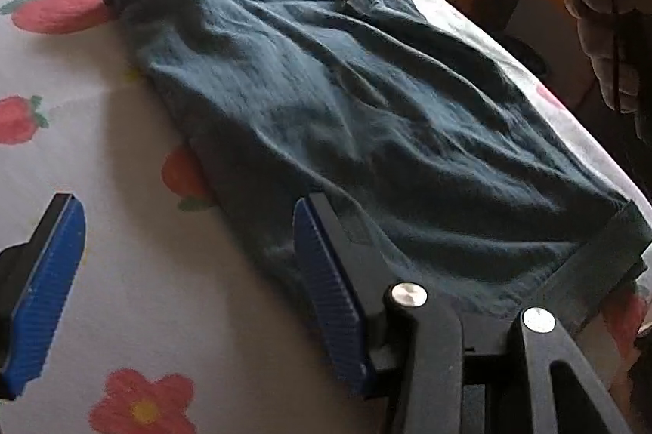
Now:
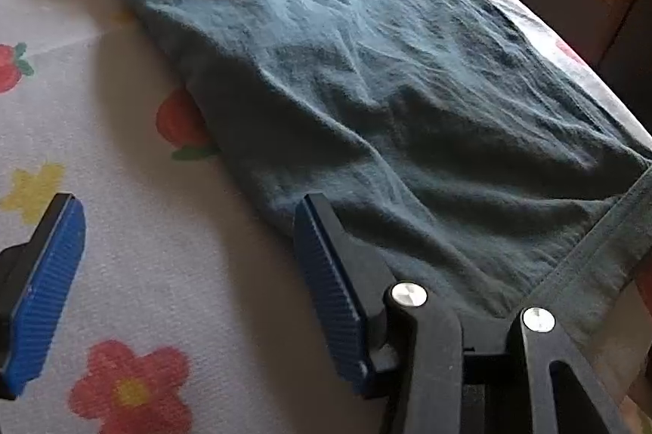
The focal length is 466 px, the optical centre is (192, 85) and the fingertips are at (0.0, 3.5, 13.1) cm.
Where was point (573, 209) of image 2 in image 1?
[541, 251]
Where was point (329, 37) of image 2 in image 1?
[320, 95]
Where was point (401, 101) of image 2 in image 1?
[384, 156]
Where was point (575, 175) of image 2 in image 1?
[545, 218]
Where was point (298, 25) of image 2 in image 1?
[291, 84]
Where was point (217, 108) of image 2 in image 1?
[217, 163]
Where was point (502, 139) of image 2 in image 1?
[477, 189]
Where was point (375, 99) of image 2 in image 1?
[360, 154]
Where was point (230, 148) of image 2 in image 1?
[229, 200]
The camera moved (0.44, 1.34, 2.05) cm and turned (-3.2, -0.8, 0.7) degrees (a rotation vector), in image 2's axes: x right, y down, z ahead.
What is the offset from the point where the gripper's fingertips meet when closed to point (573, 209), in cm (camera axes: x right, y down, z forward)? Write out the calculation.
Same point in image 1: (541, 251)
Lens distortion: too large to triangulate
Depth by eye ≈ 14.0 cm
Right of the camera ≈ 15.8 cm
Down from the camera ≈ 5.2 cm
Offset = (right, down, depth) - fingertips = (15.8, 5.2, 14.0) - (0.0, 3.5, 13.1) = (15.8, 1.7, 0.9) cm
Between the fingers? no
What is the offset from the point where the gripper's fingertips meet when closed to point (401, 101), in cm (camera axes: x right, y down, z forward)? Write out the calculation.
Same point in image 1: (384, 156)
Lens distortion: too large to triangulate
Depth by eye ≈ 17.8 cm
Right of the camera ≈ 8.6 cm
Down from the camera ≈ 0.7 cm
Offset = (right, down, depth) - fingertips = (8.6, 0.7, 17.8) - (0.0, 3.5, 13.1) = (8.6, -2.8, 4.7) cm
Between the fingers? no
